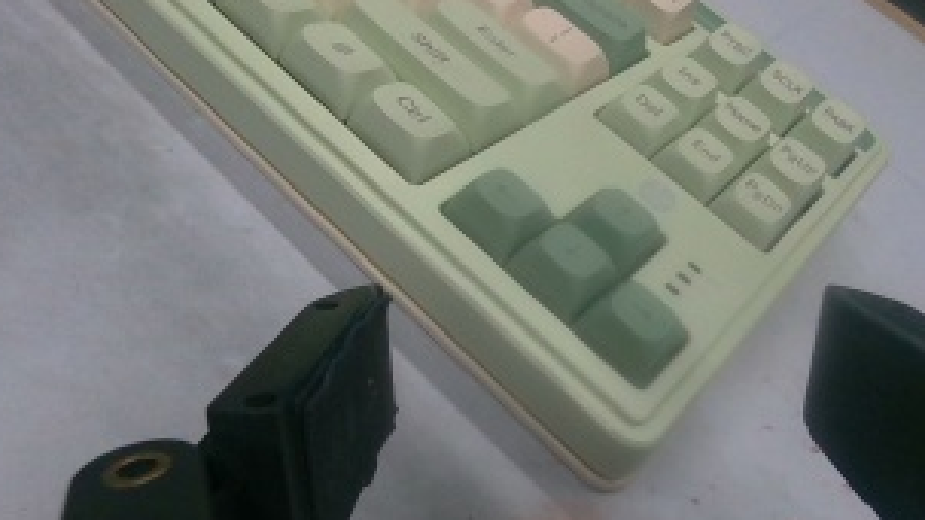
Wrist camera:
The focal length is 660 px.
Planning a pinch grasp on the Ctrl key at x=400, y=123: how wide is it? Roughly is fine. 2 centimetres
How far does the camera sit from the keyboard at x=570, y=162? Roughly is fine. 16 centimetres
